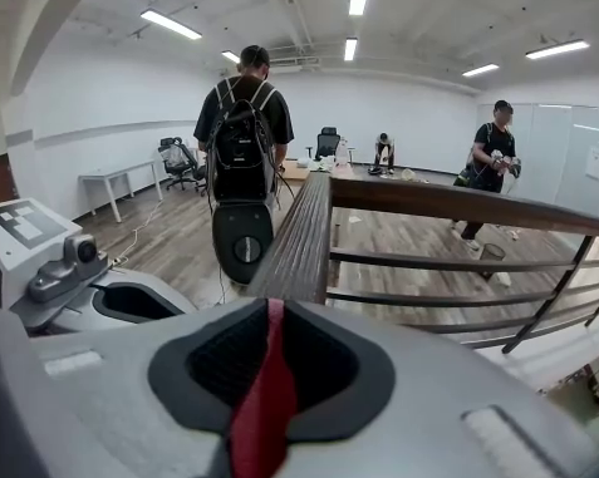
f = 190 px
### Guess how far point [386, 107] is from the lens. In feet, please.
13.7 feet.

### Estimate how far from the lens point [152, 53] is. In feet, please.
6.5 feet.

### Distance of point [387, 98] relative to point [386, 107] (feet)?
0.8 feet.

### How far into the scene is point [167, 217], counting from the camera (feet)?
7.2 feet.

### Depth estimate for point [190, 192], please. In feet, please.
10.1 feet.

